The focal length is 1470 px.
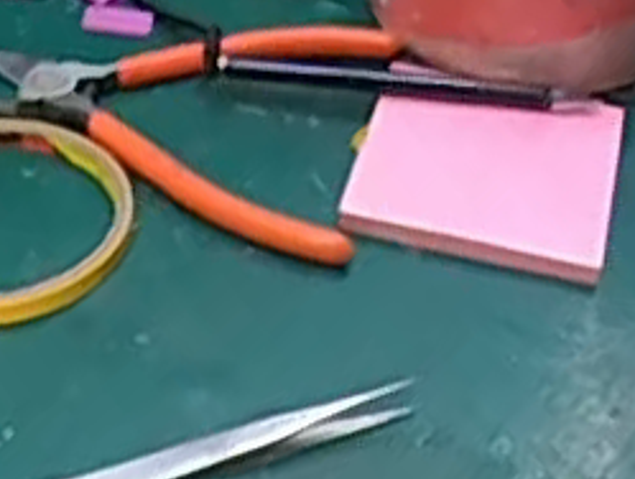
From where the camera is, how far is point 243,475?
394 millimetres

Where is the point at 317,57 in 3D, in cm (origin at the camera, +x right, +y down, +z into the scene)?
(0.0, -6.5, 52.1)

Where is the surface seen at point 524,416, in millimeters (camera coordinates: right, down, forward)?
(59, 50, 419)

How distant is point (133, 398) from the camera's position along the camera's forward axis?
16.42 inches

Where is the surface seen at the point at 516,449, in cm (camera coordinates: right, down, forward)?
(5.5, 5.8, 40.9)

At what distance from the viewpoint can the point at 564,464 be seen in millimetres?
408

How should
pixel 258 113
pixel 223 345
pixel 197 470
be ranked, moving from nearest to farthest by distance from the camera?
pixel 197 470, pixel 223 345, pixel 258 113

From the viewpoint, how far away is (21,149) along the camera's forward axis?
1.594ft

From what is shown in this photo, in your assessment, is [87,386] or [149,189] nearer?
[87,386]

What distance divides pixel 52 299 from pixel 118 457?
2.43 inches

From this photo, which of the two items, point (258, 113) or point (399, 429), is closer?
point (399, 429)

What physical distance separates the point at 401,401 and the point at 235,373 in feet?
0.158

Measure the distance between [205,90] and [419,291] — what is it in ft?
0.377

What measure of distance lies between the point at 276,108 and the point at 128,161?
0.198 ft

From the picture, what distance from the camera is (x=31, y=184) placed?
0.475 metres

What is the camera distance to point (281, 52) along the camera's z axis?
1.726ft

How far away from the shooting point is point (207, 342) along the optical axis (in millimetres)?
434

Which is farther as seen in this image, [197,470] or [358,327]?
[358,327]

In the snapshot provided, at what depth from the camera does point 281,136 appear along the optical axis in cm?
50.1

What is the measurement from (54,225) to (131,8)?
0.375 feet

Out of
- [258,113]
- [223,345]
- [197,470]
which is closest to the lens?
[197,470]

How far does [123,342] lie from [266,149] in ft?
0.312

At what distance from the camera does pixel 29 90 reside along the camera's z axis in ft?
1.646
